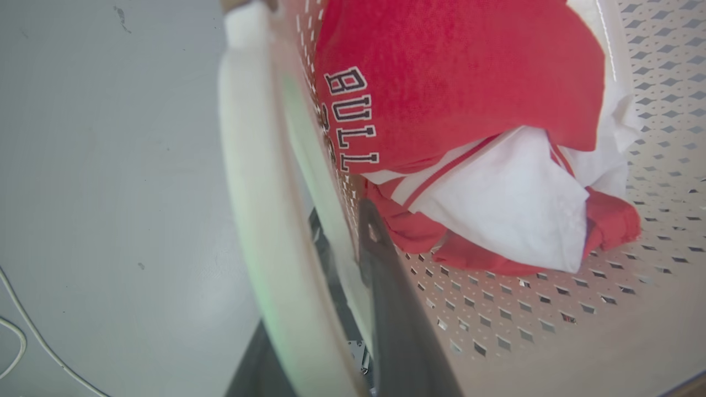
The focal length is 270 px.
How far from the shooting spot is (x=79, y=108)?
41.3 centimetres

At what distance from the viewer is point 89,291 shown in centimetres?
43.6

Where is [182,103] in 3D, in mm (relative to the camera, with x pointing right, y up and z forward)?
(-273, 137, 430)

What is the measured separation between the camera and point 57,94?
0.406 m

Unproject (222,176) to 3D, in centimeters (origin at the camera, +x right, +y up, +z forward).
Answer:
(-21.7, 2.0, 45.1)

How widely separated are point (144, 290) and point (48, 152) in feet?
0.908

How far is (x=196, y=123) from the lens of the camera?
43.7 cm

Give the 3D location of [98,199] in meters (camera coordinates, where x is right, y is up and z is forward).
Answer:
(-0.423, -0.019, 0.436)

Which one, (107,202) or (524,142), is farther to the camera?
(107,202)

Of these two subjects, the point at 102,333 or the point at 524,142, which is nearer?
the point at 524,142

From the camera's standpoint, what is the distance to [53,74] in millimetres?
400

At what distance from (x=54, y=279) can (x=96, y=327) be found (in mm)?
107

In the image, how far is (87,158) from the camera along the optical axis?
0.426m

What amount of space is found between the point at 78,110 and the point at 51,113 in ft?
0.149

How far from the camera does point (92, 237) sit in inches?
17.29

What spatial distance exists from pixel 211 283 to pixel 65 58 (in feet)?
1.383

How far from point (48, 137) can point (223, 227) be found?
0.318 meters

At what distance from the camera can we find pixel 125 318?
44.1 centimetres

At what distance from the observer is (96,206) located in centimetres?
43.7

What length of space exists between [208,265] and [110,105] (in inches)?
11.79
